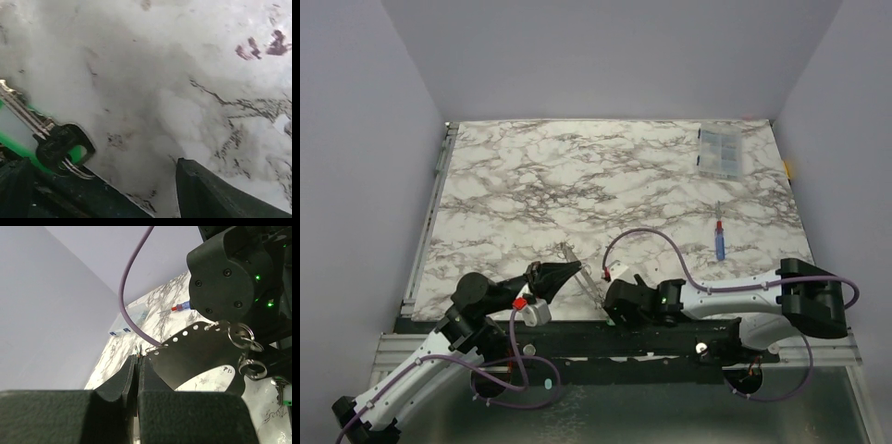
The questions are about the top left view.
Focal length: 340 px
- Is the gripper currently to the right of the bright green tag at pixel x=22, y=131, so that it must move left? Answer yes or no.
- yes
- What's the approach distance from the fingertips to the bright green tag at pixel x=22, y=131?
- 0.012 meters
